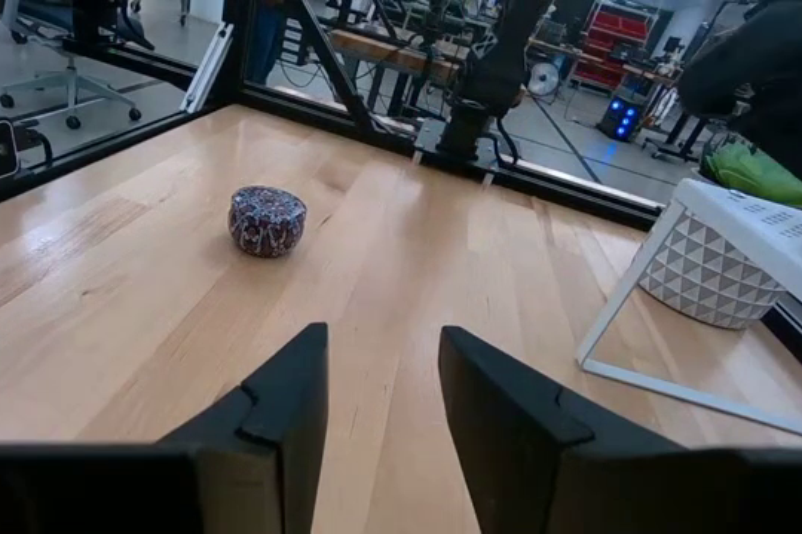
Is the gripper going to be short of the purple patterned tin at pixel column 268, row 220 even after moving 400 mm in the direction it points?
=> no
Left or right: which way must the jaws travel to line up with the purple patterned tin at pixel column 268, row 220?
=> left
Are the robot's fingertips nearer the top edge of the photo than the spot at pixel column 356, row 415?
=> yes
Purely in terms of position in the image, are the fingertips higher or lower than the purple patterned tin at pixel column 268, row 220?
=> lower
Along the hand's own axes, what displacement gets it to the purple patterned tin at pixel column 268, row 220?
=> 68 mm left, 42 mm down and 263 mm forward
